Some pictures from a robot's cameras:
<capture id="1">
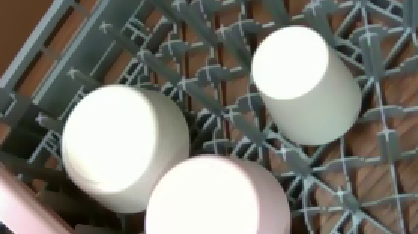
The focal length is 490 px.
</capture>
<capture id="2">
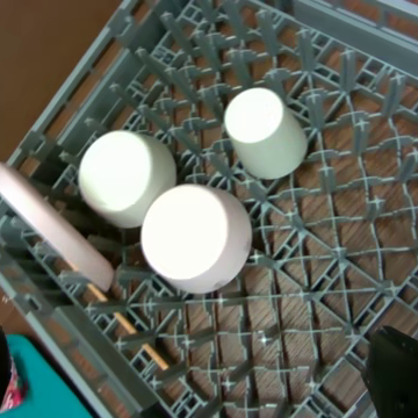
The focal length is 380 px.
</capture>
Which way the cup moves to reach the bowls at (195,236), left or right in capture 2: left.
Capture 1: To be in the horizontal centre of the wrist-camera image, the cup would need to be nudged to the left.
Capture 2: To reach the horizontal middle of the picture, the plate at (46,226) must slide right.
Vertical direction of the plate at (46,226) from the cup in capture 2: down
